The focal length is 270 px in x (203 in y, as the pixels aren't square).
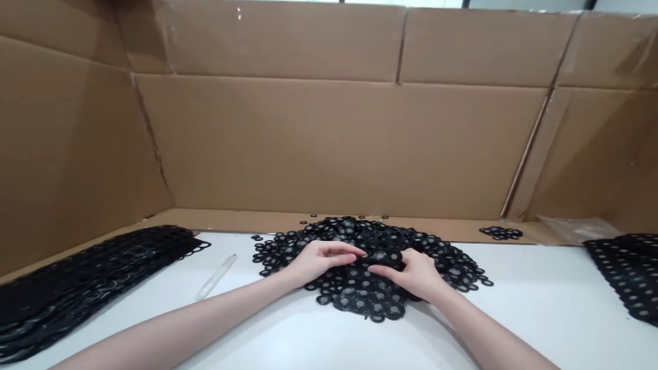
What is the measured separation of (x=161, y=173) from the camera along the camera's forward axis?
0.763m

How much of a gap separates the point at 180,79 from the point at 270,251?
0.556 m

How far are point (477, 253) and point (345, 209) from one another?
362 millimetres

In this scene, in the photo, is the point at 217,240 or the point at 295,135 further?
the point at 295,135

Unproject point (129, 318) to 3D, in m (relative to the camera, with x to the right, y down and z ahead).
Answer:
(-0.252, 0.224, 0.326)

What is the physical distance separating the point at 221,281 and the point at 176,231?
0.683 ft

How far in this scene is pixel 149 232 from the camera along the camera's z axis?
528 mm

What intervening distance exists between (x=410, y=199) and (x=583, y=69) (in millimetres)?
522

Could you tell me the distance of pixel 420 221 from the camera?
0.721 m

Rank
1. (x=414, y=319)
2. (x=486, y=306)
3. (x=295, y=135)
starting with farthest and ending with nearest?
1. (x=295, y=135)
2. (x=486, y=306)
3. (x=414, y=319)

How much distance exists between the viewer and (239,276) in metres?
0.423

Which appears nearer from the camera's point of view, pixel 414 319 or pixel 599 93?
pixel 414 319

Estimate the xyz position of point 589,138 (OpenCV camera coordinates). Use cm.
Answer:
(63.4, -15.0, 63.9)

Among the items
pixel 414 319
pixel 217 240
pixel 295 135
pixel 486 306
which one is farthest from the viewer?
pixel 295 135

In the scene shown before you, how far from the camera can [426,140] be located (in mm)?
695

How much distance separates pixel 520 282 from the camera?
40.6 cm

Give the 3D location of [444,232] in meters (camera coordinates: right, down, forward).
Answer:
(0.287, 0.156, 0.631)

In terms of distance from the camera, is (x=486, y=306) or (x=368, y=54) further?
(x=368, y=54)

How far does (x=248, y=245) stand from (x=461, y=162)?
589 mm

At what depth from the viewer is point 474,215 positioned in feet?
2.400

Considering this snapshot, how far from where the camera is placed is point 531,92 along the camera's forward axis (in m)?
0.631

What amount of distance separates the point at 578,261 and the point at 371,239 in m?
0.423

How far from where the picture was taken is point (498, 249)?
0.533 m
